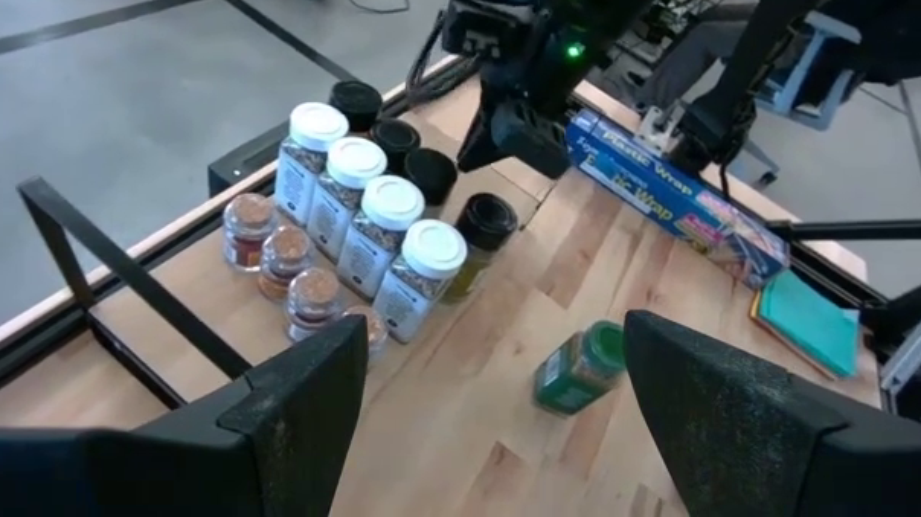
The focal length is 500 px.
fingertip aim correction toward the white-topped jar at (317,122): 11.1 cm to the left, 1.5 cm up
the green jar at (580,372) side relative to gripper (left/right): right
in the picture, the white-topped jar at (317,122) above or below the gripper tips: above
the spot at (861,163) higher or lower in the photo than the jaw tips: higher
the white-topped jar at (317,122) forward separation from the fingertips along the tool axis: 30.1 cm
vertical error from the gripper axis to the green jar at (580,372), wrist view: 18.4 cm down
